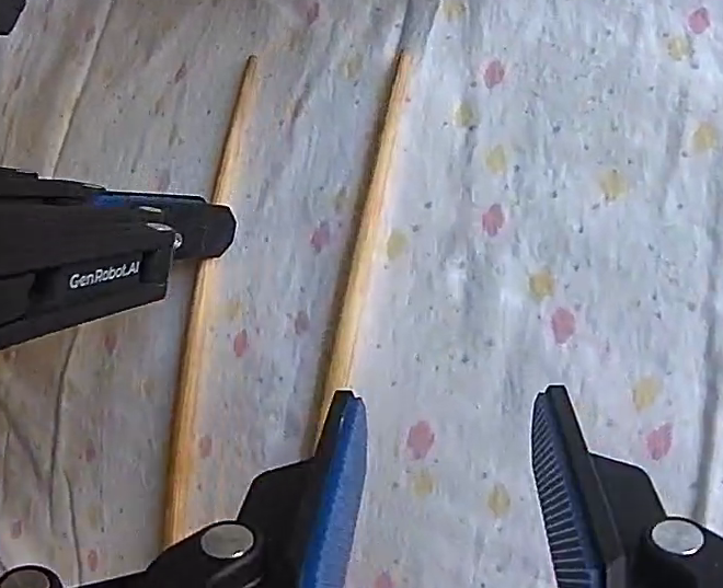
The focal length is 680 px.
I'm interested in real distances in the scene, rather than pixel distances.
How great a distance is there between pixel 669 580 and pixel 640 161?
141 mm

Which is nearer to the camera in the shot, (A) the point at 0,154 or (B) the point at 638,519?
(B) the point at 638,519

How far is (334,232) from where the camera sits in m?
0.23

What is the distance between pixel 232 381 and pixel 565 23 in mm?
169

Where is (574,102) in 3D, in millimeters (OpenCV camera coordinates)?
(65, -59, 194)

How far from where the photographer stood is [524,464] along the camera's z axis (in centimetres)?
18.8

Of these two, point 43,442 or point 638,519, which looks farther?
point 43,442

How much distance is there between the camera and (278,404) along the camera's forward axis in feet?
0.75

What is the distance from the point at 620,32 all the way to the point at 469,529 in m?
0.16

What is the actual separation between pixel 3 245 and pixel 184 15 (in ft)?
0.66

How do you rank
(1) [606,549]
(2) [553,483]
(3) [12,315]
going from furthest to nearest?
(3) [12,315] → (2) [553,483] → (1) [606,549]

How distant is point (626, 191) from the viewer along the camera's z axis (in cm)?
18.4

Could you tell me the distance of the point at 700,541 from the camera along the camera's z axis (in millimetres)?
73

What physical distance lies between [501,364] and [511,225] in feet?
0.14

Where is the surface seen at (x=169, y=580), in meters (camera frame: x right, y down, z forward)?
(-0.024, 0.035, 0.075)

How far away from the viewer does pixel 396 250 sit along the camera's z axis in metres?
0.22

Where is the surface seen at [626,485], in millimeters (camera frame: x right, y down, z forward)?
(38, 28, 90)

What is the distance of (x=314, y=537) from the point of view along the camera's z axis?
8.7 cm

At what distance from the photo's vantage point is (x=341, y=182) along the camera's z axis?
0.751 ft

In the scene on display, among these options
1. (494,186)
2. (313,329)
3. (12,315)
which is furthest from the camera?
(313,329)

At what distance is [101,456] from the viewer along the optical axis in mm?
270

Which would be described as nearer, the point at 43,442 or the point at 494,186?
the point at 494,186

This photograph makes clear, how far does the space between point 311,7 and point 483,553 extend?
0.21 meters
